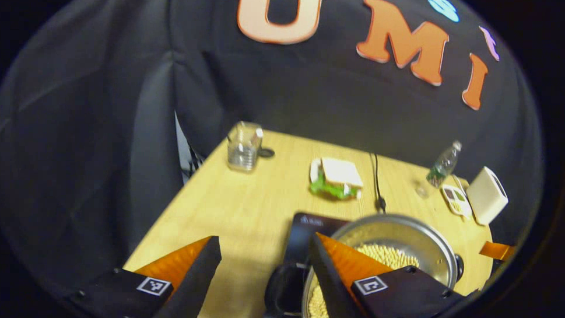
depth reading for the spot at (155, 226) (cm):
28.5
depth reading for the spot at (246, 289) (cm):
22.5
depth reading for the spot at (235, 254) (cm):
28.2
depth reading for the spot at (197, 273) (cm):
8.2
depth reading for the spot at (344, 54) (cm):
47.9
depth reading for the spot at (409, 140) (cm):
61.8
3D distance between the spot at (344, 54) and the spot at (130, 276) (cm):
67.2
